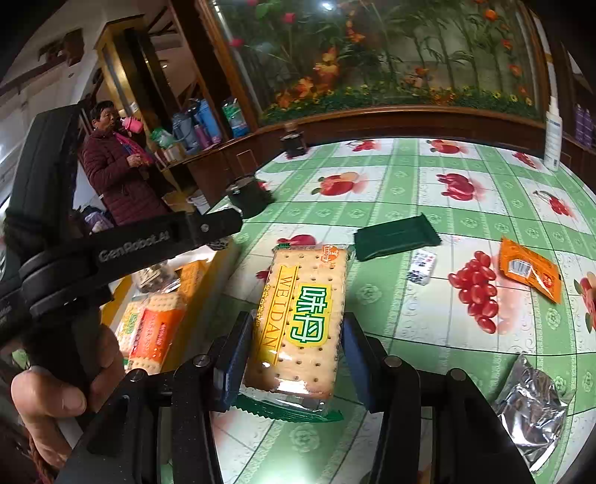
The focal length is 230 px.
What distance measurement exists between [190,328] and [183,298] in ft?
0.155

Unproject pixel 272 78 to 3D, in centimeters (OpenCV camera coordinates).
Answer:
(-12.9, -107.9, 106.7)

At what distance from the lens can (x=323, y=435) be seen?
0.412 ft

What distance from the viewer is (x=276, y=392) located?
0.094 meters

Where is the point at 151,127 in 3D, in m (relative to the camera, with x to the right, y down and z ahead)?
(-1.270, -1.150, 1.501)

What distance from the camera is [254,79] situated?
110.0 cm

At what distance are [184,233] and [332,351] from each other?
0.285 feet

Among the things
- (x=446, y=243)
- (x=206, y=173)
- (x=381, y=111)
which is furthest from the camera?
(x=206, y=173)

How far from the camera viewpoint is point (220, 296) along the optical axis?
259mm

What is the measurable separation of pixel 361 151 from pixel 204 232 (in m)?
0.455

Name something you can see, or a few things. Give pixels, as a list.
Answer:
- clear-wrapped cracker pack [302, 316]

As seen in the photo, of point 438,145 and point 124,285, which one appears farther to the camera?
point 438,145

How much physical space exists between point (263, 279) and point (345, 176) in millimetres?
253

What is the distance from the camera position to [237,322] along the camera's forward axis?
0.348 feet

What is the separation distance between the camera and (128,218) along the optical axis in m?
1.021

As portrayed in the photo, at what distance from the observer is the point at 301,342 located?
0.351 feet

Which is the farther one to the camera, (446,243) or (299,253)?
(446,243)

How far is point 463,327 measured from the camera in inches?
5.69
